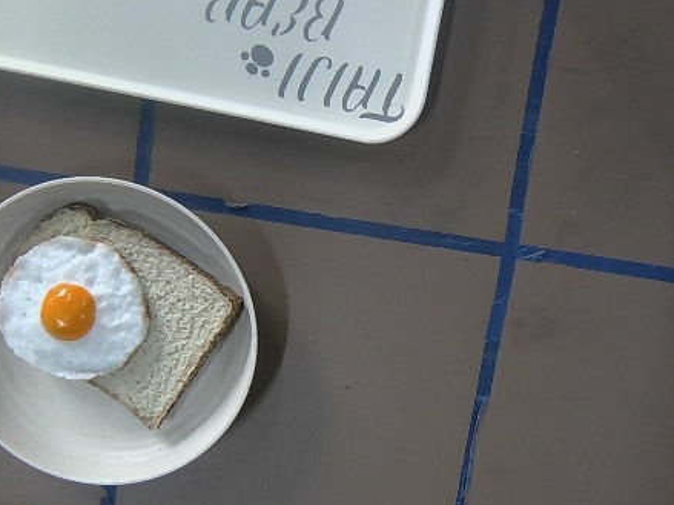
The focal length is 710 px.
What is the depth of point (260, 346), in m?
0.481
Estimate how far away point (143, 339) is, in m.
0.454
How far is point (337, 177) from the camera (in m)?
0.465
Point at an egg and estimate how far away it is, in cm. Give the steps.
Pixel: (72, 316)
Edges: (7, 342), (137, 276)
Span in the image = √((137 - 7)² + (342 - 276)²) = 146 px
Physical span ≈ 9.5 cm
Depth = focal length · physical span / span in the image = 710 · 9.5 / 146 = 46.2 cm
